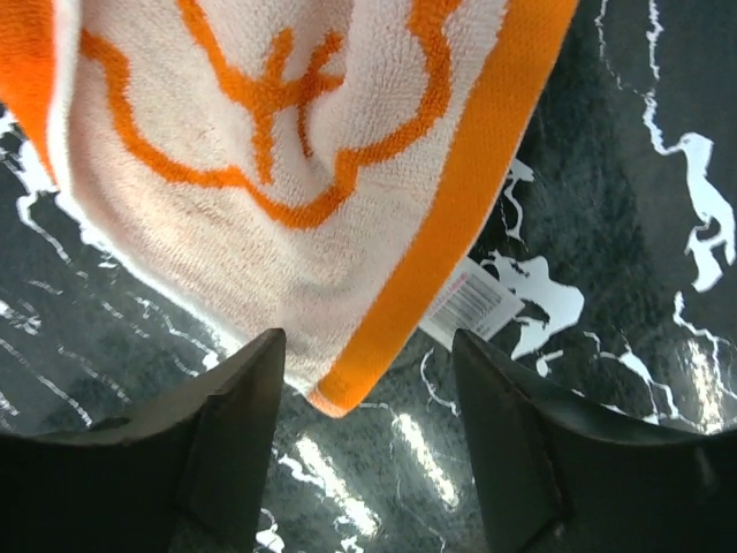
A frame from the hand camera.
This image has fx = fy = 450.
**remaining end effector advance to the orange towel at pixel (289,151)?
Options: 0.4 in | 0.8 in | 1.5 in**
0.8 in

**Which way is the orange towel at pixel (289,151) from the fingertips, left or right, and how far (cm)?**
2.0 cm left

